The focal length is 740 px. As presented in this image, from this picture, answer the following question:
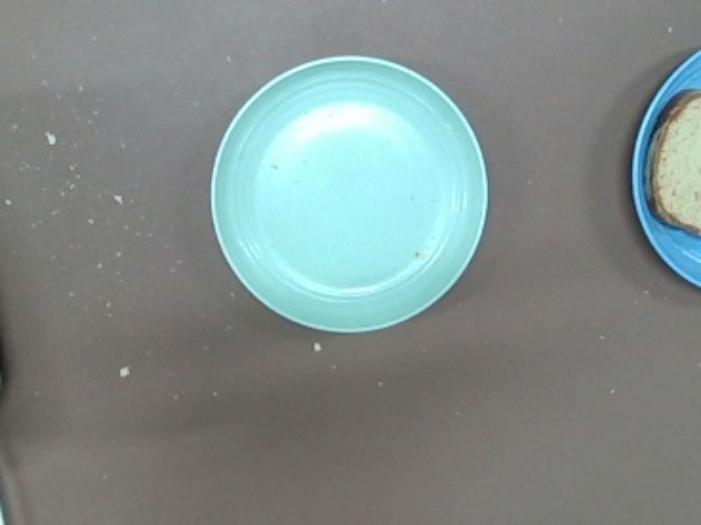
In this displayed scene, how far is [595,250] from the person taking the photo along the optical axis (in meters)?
0.57

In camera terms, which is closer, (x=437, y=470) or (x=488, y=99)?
(x=488, y=99)

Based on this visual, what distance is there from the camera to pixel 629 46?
54.7cm

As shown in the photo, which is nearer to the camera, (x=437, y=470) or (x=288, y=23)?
(x=288, y=23)

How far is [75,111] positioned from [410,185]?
0.25 meters

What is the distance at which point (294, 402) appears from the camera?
22.72 inches

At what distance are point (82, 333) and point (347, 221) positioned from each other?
22.1 cm

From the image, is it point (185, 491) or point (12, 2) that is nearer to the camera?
point (12, 2)

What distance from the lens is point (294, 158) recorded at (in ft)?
1.78

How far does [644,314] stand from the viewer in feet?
1.90

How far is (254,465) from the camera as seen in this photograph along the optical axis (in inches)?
22.98

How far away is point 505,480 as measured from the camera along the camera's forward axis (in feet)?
1.96

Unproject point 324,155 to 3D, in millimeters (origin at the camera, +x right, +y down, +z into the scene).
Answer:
(-19, -79, 542)

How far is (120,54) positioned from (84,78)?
0.105 ft

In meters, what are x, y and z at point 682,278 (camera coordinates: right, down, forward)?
(0.256, 0.013, 0.577)

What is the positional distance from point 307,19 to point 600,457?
0.41 m

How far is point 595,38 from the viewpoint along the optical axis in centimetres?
54.5

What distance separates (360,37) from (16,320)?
13.23 inches

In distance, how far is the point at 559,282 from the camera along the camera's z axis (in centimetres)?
57.3

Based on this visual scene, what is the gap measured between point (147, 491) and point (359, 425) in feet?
0.58

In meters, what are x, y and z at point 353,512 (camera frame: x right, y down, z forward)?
(0.002, 0.203, 0.595)
